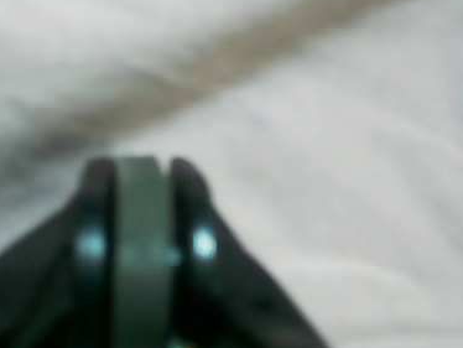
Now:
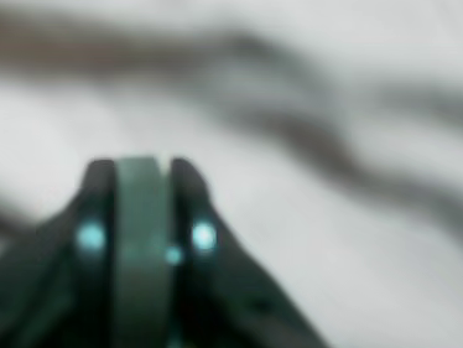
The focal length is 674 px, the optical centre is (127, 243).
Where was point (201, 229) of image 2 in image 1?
on the gripper
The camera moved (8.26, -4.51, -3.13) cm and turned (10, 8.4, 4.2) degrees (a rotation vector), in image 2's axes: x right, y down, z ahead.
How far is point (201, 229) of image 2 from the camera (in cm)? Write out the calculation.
Match in image 1: it moves with the camera, so can't triangulate
Depth by eye: about 9.7 cm
